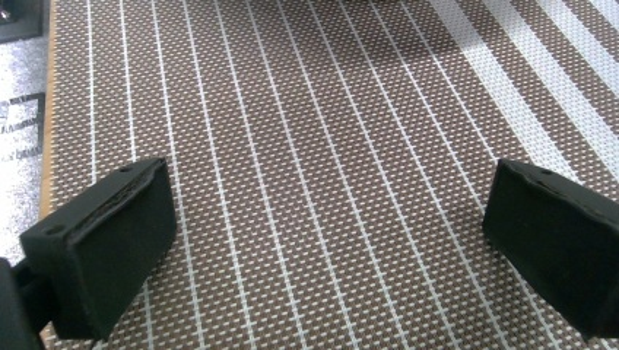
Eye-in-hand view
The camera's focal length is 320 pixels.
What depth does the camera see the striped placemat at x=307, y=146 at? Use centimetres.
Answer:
Looking through the camera, the striped placemat at x=307, y=146 is about 10.6 cm away.
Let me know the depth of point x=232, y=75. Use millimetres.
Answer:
Point x=232, y=75 lies at roughly 118 mm from the camera.
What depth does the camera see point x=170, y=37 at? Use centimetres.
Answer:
The camera sees point x=170, y=37 at a depth of 12.5 cm.
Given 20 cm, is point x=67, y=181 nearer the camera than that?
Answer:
Yes.
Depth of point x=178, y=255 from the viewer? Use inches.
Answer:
The camera sees point x=178, y=255 at a depth of 3.6 in.
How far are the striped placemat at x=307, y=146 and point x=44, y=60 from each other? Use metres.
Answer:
distance from the striped placemat at x=307, y=146 to point x=44, y=60 is roughly 1.137 m
